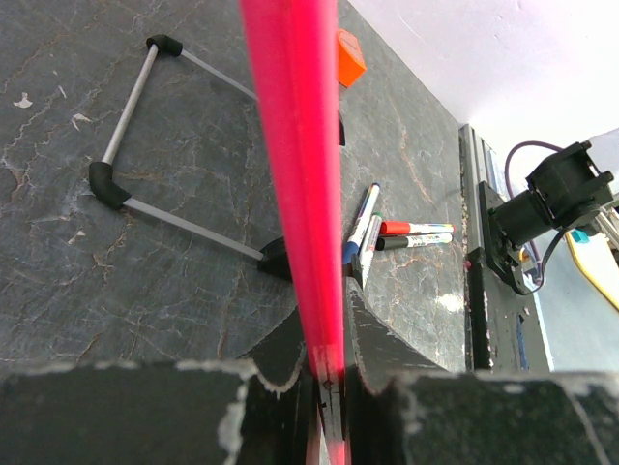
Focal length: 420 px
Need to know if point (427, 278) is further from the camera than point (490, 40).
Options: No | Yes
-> No
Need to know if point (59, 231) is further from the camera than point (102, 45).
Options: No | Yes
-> No
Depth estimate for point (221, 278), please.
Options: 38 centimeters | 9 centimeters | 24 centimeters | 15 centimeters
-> 24 centimeters
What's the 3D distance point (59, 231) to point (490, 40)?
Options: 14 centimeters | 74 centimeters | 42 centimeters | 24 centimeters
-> 74 centimeters
